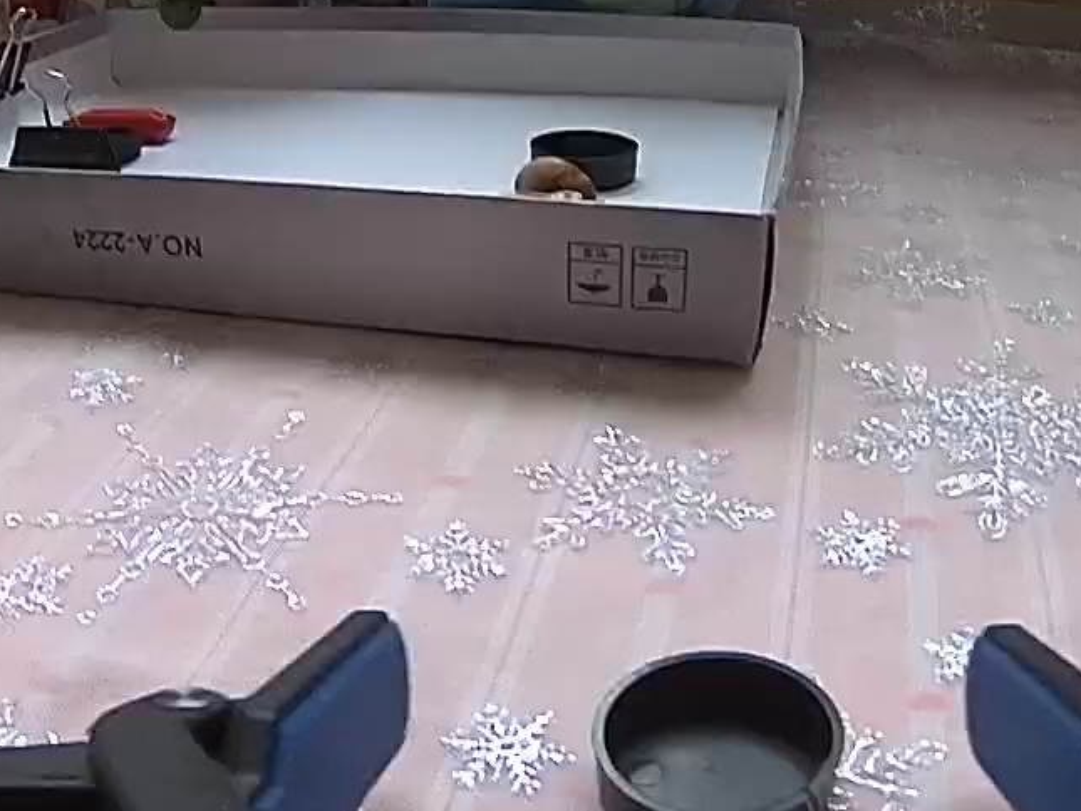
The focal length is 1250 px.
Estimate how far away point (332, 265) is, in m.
0.280
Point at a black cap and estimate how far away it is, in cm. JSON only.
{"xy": [716, 754], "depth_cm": 16.7}
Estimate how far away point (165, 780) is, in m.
0.078
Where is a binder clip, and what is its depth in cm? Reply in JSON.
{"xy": [121, 143], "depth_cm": 38.3}
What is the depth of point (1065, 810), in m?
0.107
